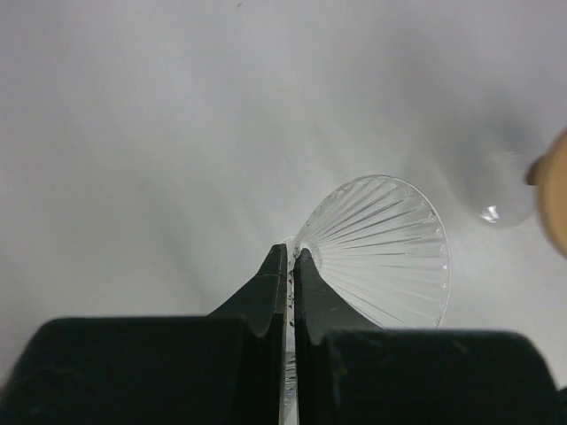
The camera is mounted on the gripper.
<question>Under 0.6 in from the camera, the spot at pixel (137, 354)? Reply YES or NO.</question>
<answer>NO</answer>
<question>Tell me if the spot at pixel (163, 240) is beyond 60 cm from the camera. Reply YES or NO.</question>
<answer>NO</answer>
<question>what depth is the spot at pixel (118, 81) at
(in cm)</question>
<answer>Estimated at 35.8 cm.</answer>
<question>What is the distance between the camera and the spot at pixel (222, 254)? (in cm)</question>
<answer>Somewhere near 37.2 cm.</answer>
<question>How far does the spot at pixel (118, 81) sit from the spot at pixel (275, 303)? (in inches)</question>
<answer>Close to 14.1 in.</answer>
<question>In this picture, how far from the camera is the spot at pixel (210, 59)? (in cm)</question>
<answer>Maybe 35.8 cm.</answer>
